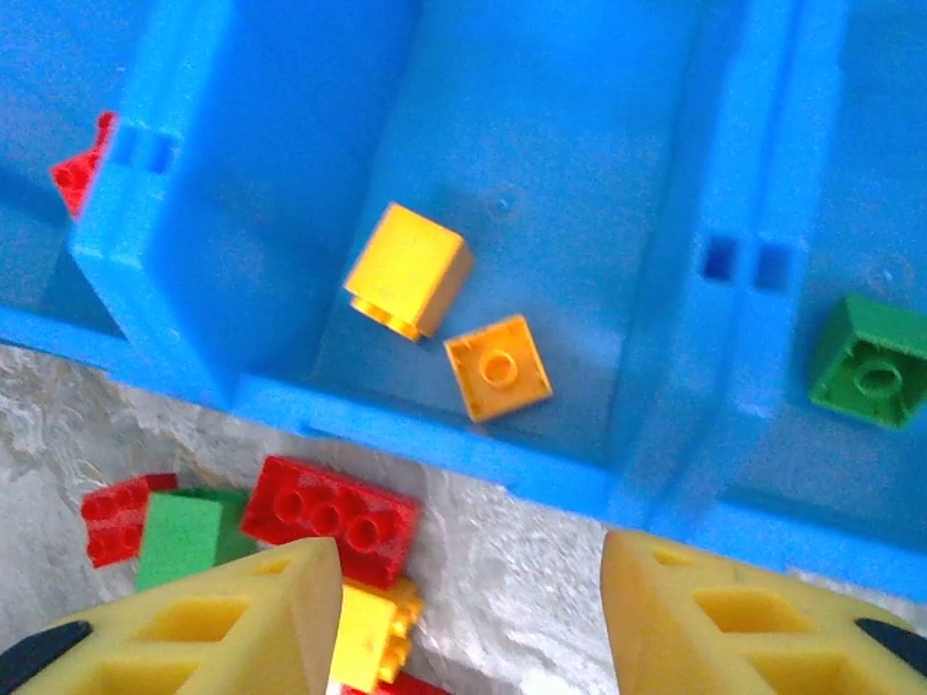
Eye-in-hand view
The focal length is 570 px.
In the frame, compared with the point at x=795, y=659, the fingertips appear higher.
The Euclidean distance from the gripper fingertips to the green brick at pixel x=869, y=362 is 17 cm.
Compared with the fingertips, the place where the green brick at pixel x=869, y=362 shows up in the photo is higher.
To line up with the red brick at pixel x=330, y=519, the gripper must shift left.
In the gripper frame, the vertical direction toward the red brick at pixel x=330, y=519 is down.
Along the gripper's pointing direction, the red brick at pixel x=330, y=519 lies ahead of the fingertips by 10 cm.
